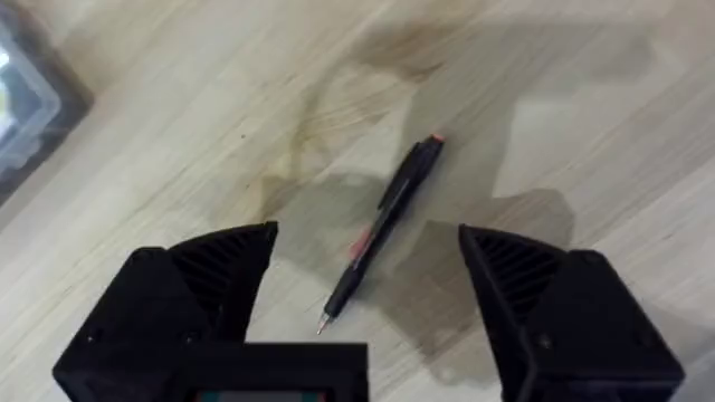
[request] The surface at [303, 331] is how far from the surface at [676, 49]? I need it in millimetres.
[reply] ~271mm
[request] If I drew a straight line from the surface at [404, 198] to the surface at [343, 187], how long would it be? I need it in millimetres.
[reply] ~40mm
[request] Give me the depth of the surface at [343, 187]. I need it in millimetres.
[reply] ~254mm
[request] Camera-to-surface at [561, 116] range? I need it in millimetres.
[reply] ~230mm
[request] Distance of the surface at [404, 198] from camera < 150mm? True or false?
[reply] false
